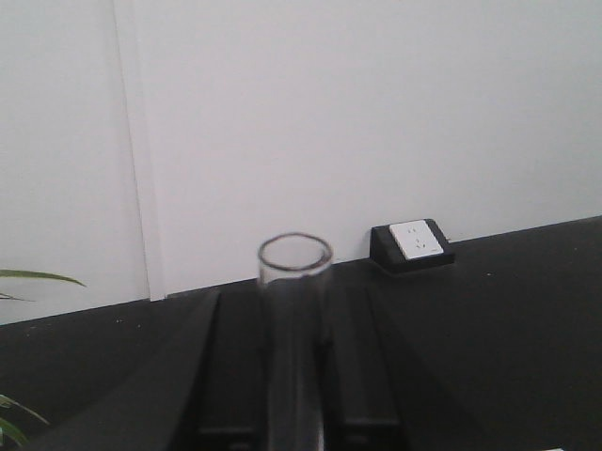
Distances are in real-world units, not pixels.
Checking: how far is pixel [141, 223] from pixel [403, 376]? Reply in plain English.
The actual distance between pixel [141, 223] and pixel [403, 376] is close to 29.1 in.
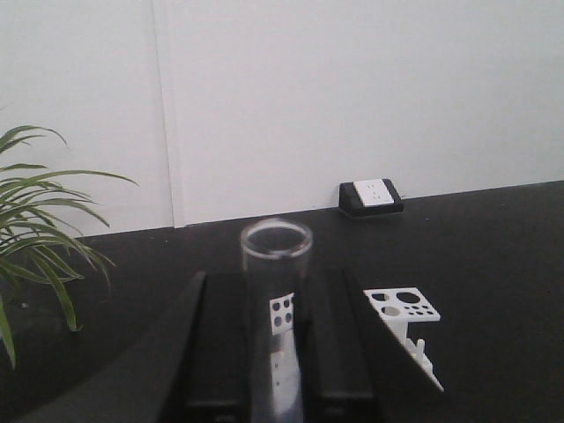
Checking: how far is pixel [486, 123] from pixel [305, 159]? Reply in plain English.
The actual distance between pixel [486, 123] and pixel [305, 159] is close to 22.1 in.
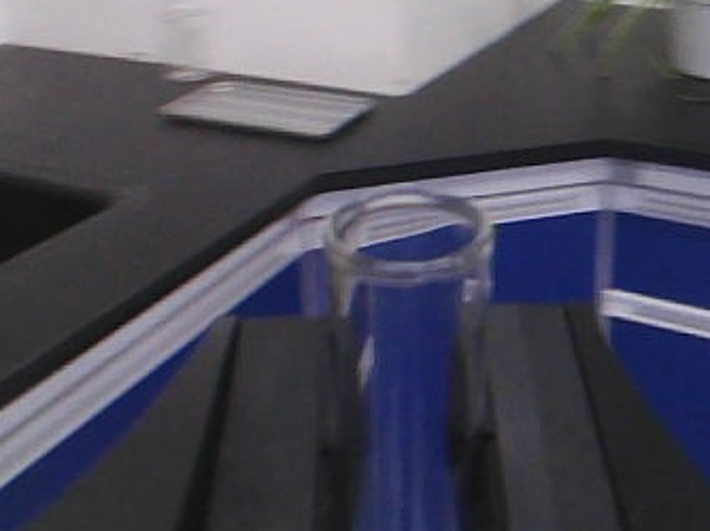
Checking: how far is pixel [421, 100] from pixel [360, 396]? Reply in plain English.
The actual distance between pixel [421, 100] and pixel [360, 396] is close to 50.0 in.
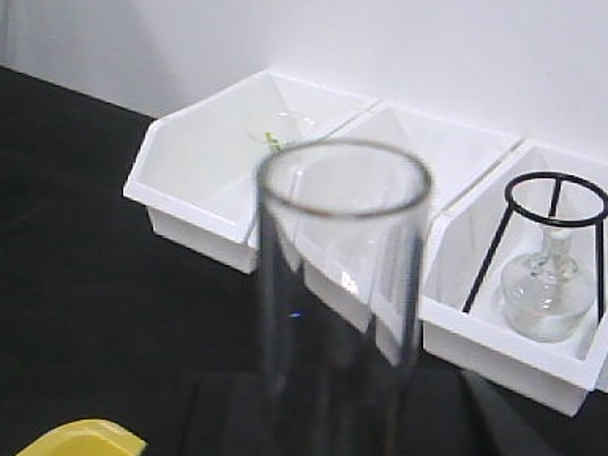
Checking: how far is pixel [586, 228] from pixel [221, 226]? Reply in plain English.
The actual distance between pixel [586, 228] and pixel [221, 226] is close to 12.4 in.
